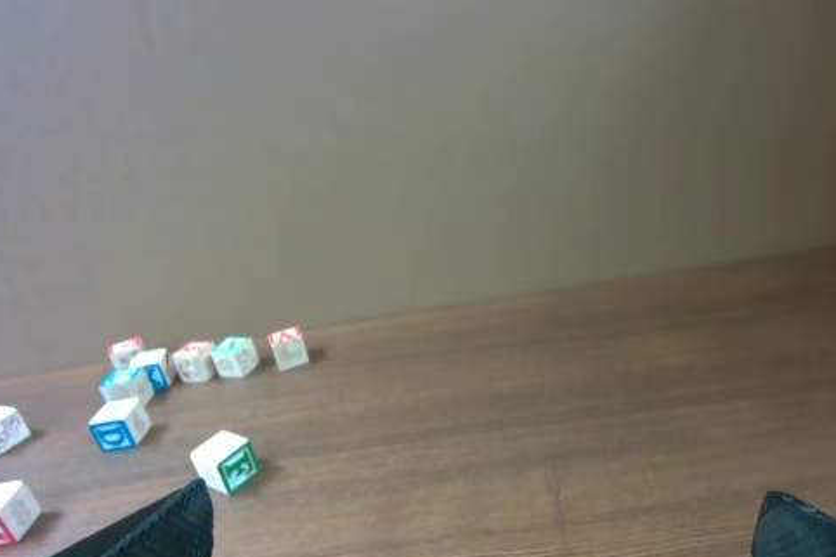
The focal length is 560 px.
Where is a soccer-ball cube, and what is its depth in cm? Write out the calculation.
Pixel: (236, 353)
Edge pixels: (214, 357), (257, 357)
Span in the image = 257 − 214 = 43 px
Real span ≈ 4.0 cm
Distance from the camera = focal length × real span / span in the image = 560 × 4.0 / 43 = 52.1 cm
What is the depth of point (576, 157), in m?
0.596
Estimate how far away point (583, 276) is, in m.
0.654
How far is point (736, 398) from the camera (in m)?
0.424
